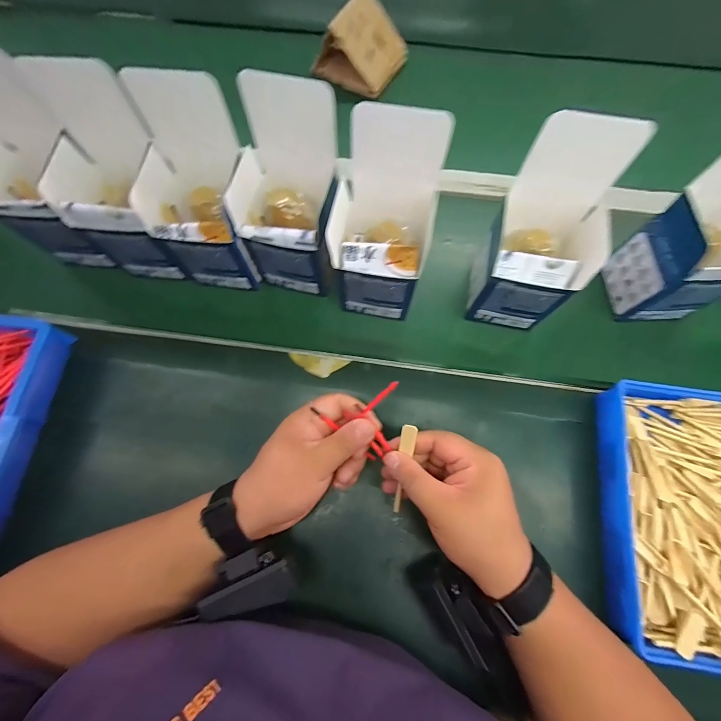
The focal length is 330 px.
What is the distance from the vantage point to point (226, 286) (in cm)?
40.6

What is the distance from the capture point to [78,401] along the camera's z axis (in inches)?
14.81

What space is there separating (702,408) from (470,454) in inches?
10.76

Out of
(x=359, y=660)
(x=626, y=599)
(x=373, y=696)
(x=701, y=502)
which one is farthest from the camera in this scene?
(x=701, y=502)

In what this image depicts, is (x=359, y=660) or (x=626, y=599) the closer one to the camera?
(x=359, y=660)

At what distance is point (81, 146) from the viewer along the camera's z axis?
341mm

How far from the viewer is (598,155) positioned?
271 millimetres

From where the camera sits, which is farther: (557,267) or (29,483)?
(29,483)

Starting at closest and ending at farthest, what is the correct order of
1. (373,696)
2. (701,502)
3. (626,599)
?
1. (373,696)
2. (626,599)
3. (701,502)

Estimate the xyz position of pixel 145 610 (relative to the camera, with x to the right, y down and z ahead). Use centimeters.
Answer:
(-15.6, 18.2, 23.5)

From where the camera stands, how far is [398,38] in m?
0.500

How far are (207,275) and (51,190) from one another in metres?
0.153

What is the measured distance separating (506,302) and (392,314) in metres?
0.123

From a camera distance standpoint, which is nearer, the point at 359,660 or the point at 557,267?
the point at 359,660

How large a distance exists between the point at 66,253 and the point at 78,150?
117 mm

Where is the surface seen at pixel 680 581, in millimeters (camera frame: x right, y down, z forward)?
(275, 190, 278)

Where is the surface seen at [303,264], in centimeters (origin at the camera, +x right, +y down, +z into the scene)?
(-6.1, -10.3, 35.1)

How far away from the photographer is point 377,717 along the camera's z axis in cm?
20.0

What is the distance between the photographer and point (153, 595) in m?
0.241

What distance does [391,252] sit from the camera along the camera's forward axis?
1.047ft

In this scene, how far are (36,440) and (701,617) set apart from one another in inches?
25.37

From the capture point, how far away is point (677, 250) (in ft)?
1.022

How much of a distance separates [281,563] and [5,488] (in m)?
0.286
